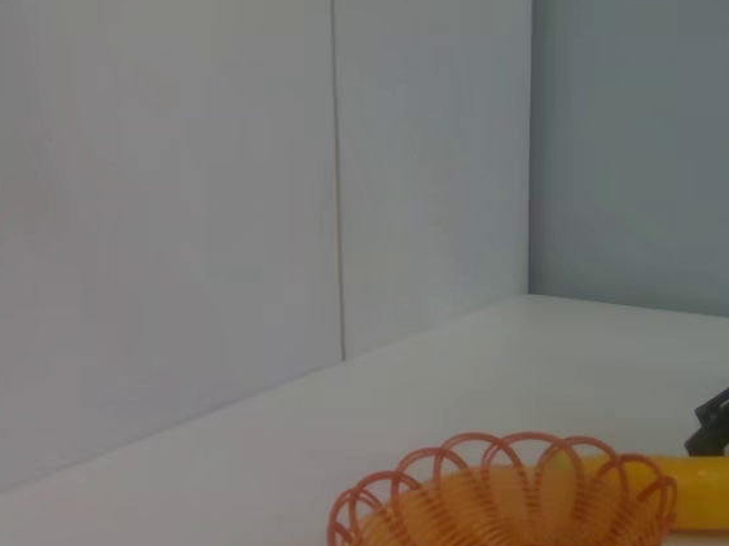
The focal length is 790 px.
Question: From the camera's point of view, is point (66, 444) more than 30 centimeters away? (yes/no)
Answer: Yes.

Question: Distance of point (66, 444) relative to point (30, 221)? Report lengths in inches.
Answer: Approximately 5.7 inches.

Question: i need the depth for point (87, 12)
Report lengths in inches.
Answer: Approximately 18.8 inches.

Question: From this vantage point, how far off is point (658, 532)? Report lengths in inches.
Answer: Approximately 14.1 inches.

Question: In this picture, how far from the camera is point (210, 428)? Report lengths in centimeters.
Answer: Approximately 56.3 centimeters.

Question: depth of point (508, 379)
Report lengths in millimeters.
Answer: Approximately 659 millimeters.

